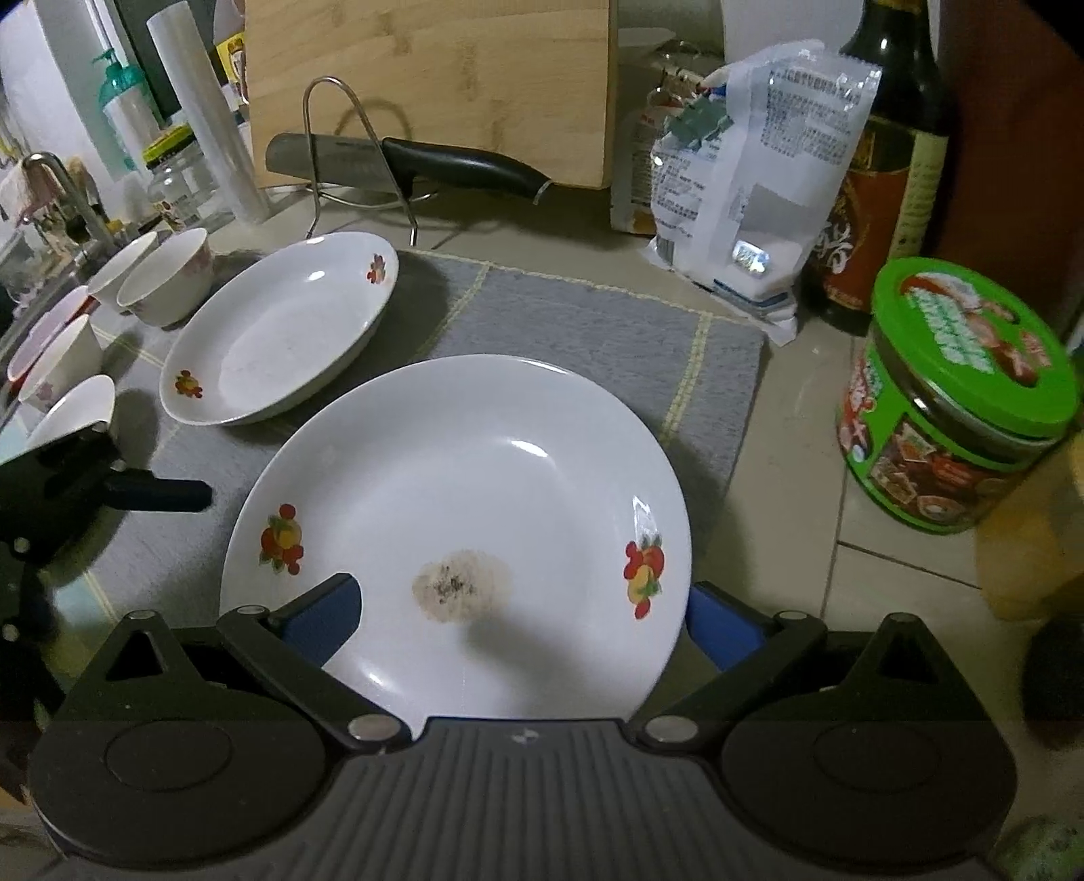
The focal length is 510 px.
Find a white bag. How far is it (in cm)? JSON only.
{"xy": [753, 177], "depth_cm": 20.0}
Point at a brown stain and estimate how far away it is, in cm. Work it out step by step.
Location: (461, 587)
Edges: (415, 598), (511, 574)
Apparent span = sqrt((511 - 415)^2 + (598 - 574)^2) = 99 px
Actual span ≈ 4.0 cm
Distance from the camera = focal length * actual span / apparent span = 510 * 4.0 / 99 = 20.6 cm
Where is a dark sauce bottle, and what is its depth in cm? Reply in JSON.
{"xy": [888, 150], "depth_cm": 14.6}
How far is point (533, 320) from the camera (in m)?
0.275
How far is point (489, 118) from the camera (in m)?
0.264
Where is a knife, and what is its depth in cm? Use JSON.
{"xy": [434, 167], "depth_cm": 28.0}
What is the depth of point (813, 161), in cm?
16.8
